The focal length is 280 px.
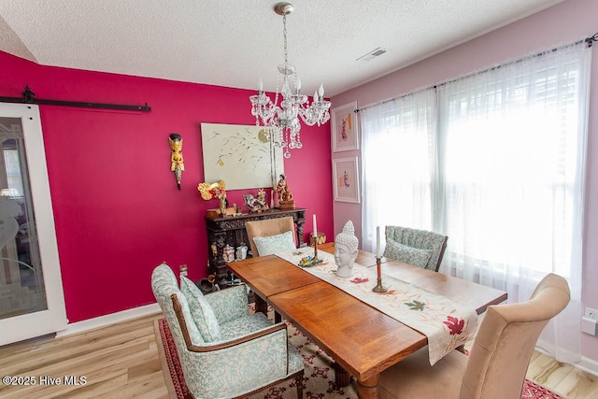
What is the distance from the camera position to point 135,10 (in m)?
1.83

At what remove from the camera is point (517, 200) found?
7.27 feet

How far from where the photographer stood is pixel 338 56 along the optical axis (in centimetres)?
268

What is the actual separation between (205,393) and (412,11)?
2.64 meters

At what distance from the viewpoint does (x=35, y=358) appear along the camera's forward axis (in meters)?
2.40

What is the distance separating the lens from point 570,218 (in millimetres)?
1984

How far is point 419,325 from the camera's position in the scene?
1.27 m

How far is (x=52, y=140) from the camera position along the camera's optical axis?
2.64m

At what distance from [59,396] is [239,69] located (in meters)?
3.04

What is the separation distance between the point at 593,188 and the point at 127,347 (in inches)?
149

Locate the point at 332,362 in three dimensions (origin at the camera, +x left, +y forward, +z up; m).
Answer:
(-0.25, 2.17, -1.24)

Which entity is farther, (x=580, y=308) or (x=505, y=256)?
(x=505, y=256)

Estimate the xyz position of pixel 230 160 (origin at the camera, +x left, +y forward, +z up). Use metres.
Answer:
(0.84, 3.47, 0.48)

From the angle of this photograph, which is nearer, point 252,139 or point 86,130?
point 86,130

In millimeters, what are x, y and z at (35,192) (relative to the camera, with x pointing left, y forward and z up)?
(2363, 2553, 59)

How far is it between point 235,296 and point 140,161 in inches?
75.8

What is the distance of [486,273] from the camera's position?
2457mm

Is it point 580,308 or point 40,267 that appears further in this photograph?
point 40,267

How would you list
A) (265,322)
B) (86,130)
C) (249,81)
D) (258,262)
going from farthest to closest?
(249,81), (86,130), (258,262), (265,322)

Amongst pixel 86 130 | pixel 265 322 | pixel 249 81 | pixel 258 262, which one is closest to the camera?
pixel 265 322

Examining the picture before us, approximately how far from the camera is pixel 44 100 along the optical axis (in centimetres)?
258

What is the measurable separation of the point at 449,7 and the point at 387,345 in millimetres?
2186

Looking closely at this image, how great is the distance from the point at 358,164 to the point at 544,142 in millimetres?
1993
